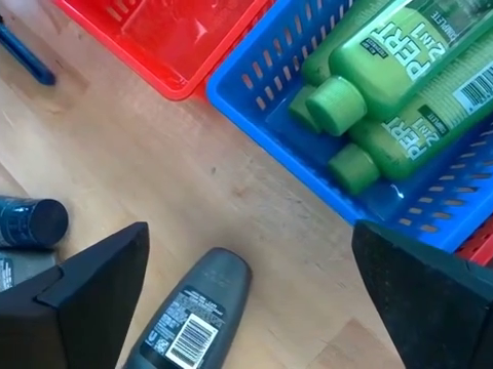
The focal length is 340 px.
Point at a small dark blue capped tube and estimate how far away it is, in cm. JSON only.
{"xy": [8, 223], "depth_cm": 20.0}
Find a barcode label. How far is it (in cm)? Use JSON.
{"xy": [191, 344], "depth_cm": 15.9}
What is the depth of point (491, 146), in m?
0.141
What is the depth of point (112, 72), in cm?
22.5
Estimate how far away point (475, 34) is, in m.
0.134
